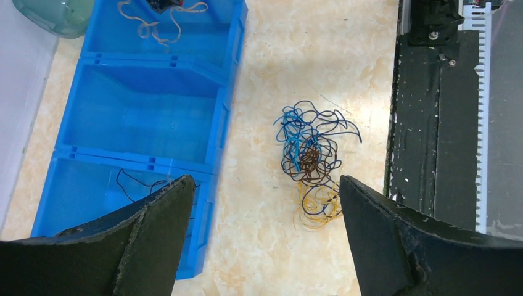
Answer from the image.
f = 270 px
Estimate the actual length of the blue bin at x=146, y=114. Answer in meters. Roughly is fine. Leave out the unit.
Answer: 0.25
Ignore everything else; how wide is the blue bin at x=146, y=114 in meters? Roughly is fine. Leave out the unit.
Answer: 0.15
I want to know how far the blue bin at x=146, y=114 is from the camera. Answer in meters. Roughly is fine. Leave out the unit.
Answer: 0.51
